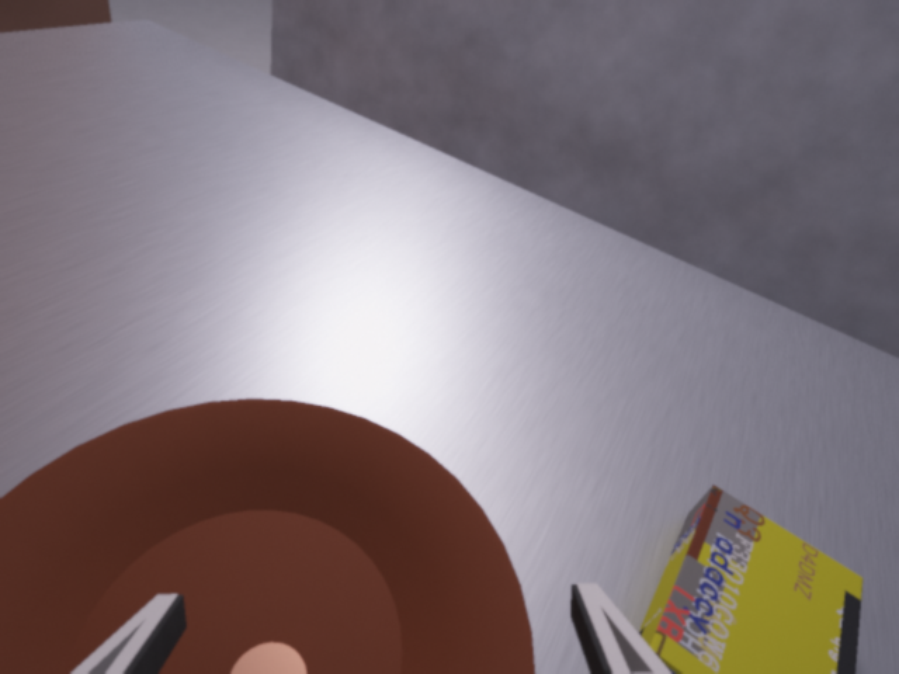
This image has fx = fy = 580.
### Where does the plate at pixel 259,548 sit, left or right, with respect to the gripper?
left

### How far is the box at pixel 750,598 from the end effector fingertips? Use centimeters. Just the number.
11.9

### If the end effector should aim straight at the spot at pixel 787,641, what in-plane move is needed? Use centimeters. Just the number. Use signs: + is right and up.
11.7, -3.3

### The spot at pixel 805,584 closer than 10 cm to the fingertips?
No

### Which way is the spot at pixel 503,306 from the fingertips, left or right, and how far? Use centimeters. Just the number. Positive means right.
5.0

